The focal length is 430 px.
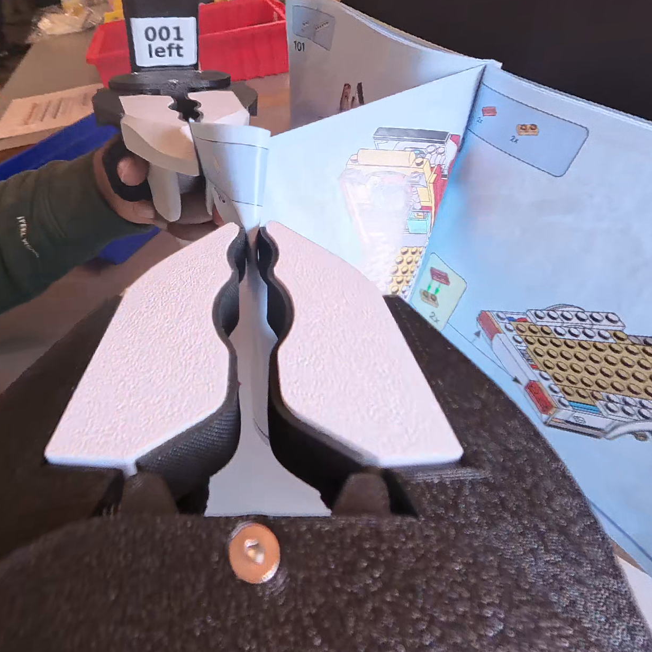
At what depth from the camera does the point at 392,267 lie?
19.2cm

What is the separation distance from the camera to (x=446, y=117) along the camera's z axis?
0.556 ft

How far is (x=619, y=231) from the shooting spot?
147mm

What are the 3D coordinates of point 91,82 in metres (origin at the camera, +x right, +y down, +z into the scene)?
(-0.554, -0.573, 0.850)

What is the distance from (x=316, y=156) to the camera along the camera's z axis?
14.2cm

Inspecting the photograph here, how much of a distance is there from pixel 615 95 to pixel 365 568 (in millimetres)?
163

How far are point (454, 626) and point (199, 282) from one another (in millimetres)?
73

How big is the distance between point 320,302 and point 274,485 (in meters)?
0.291

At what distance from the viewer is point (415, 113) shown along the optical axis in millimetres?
159

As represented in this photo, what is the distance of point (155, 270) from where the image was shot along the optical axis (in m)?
0.097

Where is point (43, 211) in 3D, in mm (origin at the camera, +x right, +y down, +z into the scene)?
(-231, -92, 303)

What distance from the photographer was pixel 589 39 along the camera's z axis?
14.8cm

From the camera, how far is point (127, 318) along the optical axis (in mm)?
84

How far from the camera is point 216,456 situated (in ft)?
0.249

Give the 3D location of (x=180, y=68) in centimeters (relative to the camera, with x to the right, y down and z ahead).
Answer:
(-9.7, -17.1, 24.6)
